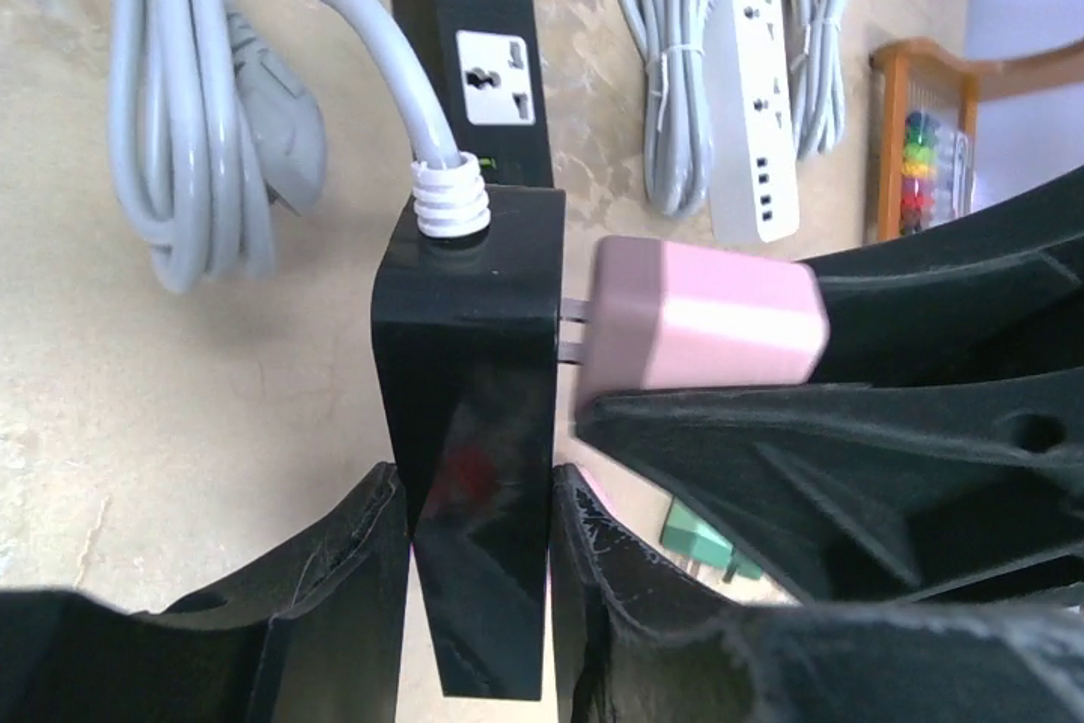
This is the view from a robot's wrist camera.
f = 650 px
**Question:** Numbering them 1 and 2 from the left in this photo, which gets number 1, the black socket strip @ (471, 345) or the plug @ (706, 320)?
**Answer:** The black socket strip

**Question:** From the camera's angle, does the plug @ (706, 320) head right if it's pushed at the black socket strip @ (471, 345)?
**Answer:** No

